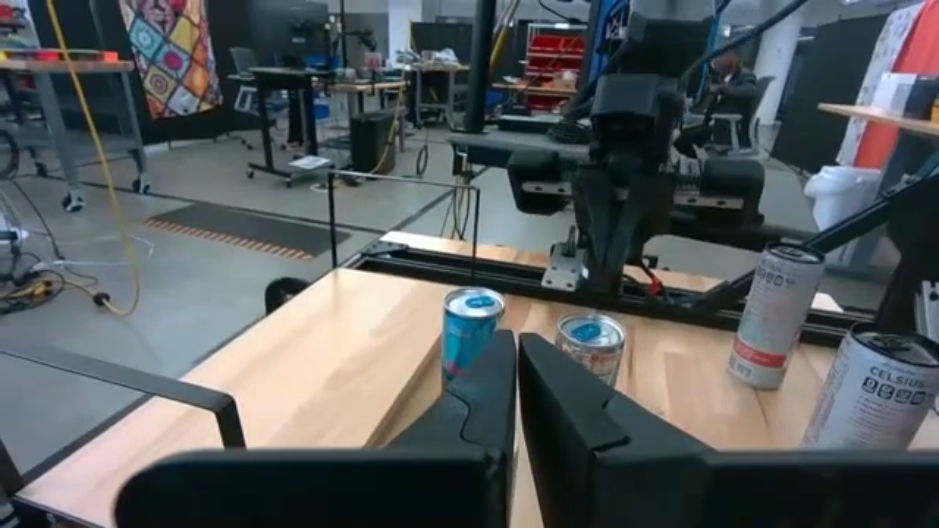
Operator: Based on this wrist cam shot, is the silver-and-blue can left of where the TCP is now? Write 1 for yes and 0 for no.
Robot: 1
Operator: How far is the silver-and-blue can beyond where the jaws currently end, along the gripper axis? I need it in mm. Tell me briefly.
Robot: Roughly 265 mm ahead of the tips.
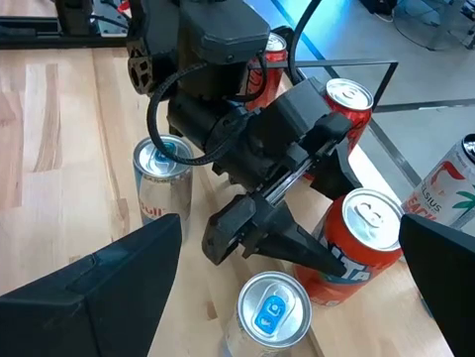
Operator: How far is the silver can @ 268,325 beyond where the jaws currently end, along the gripper axis? I need it in mm. Tell me briefly.
Robot: Roughly 68 mm ahead of the tips.
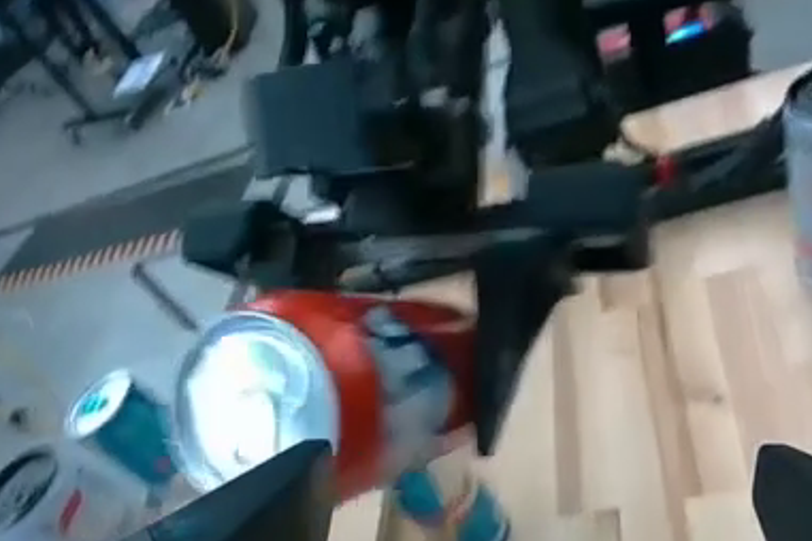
Operator: How far is the blue can @ 120,416 beyond where the jaws currently end, along the gripper axis? I need it in mm. Tell me briefly.
Robot: Roughly 314 mm ahead of the tips.
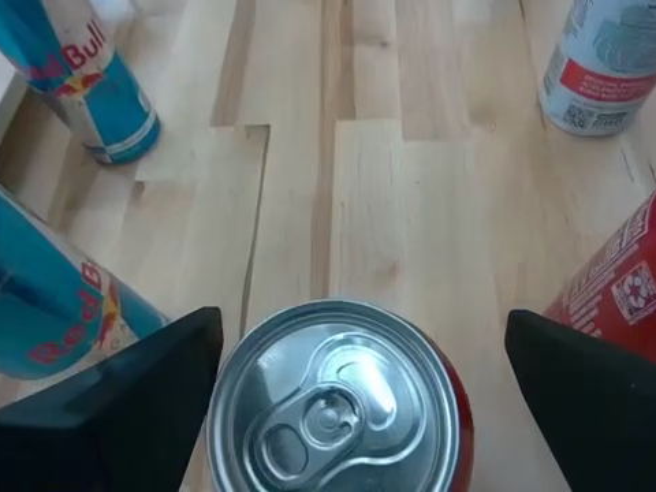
Operator: How far is the silver-and-blue can @ 0,299 beyond where the jaws currently end, along the gripper axis? I need it in mm. Tell me briefly.
Robot: Roughly 17 mm ahead of the tips.
